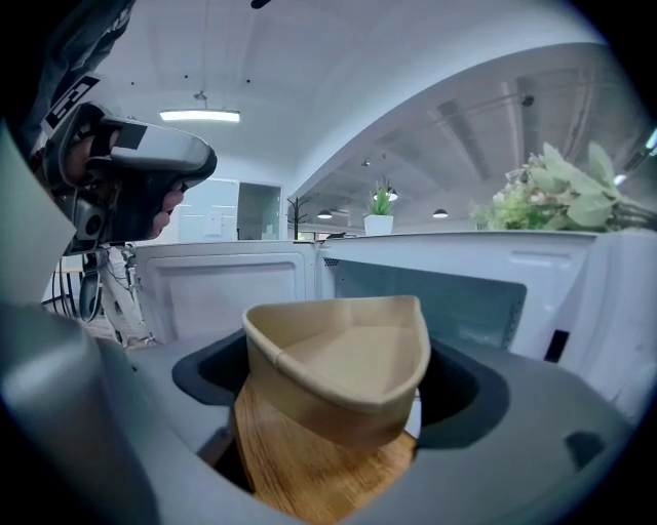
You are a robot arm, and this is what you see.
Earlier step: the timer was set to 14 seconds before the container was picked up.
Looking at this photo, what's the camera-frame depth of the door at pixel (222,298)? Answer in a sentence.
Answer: The z-distance from the camera to the door at pixel (222,298) is 0.26 meters.
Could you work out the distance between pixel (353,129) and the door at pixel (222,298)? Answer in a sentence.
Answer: In the real scene, pixel (353,129) and the door at pixel (222,298) are separated by 1.88 meters, point to point.
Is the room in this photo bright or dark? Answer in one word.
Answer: Bright
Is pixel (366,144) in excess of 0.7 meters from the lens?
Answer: yes
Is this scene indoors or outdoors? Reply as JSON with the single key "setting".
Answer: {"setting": "indoors"}
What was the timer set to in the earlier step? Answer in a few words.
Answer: 14 seconds
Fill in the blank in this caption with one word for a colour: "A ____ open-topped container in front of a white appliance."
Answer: Beige
